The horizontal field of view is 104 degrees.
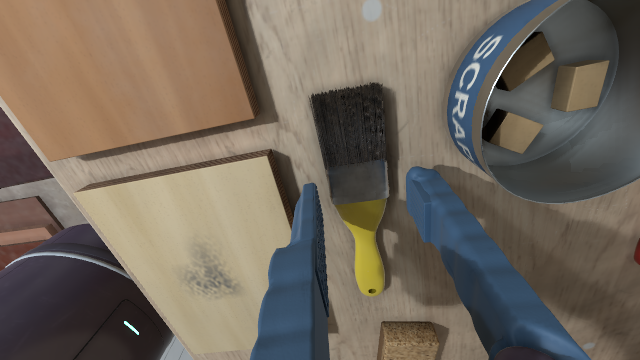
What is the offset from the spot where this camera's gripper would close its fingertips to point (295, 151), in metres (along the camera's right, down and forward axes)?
(-0.021, -0.042, 0.013)

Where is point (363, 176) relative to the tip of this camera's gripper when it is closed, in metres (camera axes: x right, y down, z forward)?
(0.036, -0.020, 0.004)

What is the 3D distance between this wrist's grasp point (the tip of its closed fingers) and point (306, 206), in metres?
0.040

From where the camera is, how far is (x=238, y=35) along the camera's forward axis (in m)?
0.178

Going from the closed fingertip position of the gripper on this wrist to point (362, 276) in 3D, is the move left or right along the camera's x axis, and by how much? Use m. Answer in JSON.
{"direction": "right", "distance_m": 0.044}

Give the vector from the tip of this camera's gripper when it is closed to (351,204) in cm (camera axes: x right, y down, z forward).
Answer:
(2.7, 0.5, 1.8)

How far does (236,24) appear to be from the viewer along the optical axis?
17.5 centimetres

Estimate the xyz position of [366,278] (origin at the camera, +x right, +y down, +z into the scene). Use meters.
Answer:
(0.049, 0.103, 0.262)

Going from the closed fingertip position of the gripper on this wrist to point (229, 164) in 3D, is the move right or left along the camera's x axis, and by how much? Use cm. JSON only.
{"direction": "left", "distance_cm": 7.4}

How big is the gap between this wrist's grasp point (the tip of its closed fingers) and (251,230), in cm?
7.7

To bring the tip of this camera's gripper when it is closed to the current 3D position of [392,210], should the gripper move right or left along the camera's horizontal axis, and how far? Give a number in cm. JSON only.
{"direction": "right", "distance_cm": 6.9}

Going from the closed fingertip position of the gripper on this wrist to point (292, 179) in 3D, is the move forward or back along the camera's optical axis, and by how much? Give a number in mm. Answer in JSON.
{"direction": "forward", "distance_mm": 26}

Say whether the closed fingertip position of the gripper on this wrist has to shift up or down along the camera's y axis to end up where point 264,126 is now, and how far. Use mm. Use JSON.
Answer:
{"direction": "up", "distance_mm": 61}

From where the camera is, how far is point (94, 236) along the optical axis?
1.407ft

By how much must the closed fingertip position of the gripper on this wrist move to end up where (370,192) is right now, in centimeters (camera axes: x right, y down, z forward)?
(4.3, -0.6, 1.0)

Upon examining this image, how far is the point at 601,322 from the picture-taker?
30.5cm

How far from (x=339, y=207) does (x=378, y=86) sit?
0.345ft

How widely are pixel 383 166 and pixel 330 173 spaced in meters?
0.043

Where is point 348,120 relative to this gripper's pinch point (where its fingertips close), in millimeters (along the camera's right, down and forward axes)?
(21, -61, -16)

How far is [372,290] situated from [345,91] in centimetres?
21.3
